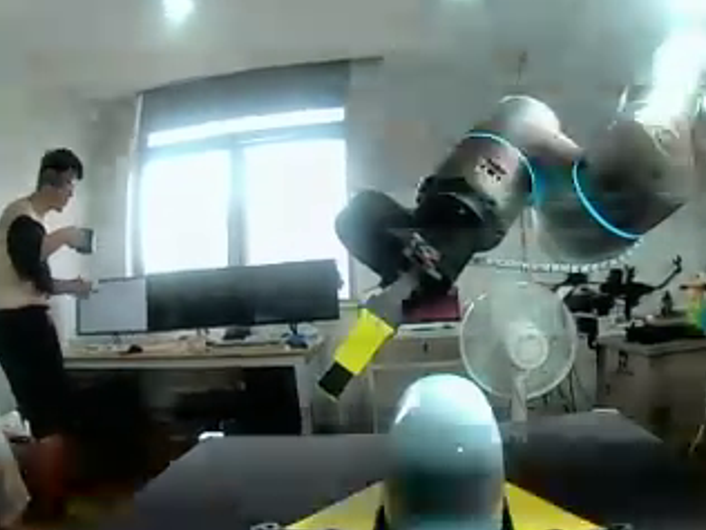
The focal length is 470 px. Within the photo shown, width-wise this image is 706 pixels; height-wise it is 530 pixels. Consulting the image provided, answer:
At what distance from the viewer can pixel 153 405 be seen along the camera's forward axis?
2610 mm

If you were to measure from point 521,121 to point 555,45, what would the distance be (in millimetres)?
2676

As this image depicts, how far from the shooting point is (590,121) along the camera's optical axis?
2619mm

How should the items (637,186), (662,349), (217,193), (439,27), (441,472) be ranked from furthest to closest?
(217,193)
(439,27)
(662,349)
(637,186)
(441,472)

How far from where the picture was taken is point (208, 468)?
58.4 cm

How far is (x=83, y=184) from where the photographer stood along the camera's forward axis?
2.925m

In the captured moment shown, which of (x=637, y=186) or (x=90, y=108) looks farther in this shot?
(x=90, y=108)

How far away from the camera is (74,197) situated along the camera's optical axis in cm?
284.6

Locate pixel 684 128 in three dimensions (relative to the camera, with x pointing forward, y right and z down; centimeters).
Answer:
(34.7, 30.1, -13.8)

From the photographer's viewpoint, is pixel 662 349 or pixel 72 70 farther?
pixel 72 70

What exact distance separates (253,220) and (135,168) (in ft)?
3.390

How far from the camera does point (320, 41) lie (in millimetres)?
2652

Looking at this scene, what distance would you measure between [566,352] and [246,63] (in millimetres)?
2631

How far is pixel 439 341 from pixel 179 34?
230.3 cm

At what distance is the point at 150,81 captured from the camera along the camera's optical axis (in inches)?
114.05

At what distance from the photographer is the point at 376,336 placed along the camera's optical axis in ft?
0.998

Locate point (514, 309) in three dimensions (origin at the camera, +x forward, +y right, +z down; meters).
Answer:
(1.182, 0.425, 0.116)
